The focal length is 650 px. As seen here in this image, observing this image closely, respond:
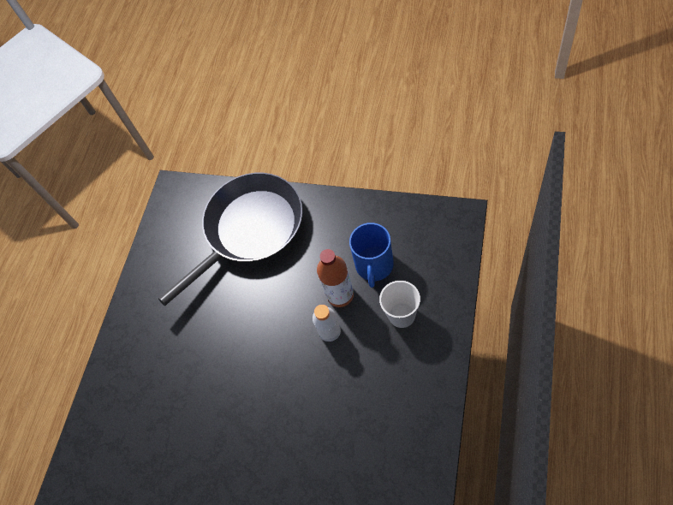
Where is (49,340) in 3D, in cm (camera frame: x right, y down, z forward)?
(-97.3, 29.7, 220.8)

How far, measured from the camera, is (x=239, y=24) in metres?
2.784

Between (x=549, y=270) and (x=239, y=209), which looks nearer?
(x=549, y=270)

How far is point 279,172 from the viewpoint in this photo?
239.6 cm

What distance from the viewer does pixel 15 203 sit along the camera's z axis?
98.53 inches

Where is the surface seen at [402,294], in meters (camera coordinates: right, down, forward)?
(0.139, 0.088, 1.382)

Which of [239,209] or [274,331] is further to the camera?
[239,209]

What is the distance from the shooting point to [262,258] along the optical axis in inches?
59.33

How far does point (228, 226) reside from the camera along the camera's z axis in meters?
1.567

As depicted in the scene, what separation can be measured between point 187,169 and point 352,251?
50.48 inches

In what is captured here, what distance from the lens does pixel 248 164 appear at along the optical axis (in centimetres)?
243.2

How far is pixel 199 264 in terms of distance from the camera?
1471mm

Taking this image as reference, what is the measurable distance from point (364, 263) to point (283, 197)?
31.6cm

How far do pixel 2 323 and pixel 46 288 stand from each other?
0.609 feet

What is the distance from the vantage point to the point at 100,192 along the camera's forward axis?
2.470 meters

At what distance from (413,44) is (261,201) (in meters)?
1.320

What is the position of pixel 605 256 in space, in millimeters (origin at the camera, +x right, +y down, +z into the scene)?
(853, 12, 2069)

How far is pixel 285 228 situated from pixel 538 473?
802 mm

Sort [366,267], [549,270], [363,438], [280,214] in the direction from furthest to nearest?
[280,214] → [366,267] → [363,438] → [549,270]

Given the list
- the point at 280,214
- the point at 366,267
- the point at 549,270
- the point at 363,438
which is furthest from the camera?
the point at 280,214

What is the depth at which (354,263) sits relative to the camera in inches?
56.14

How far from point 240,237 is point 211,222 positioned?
78mm
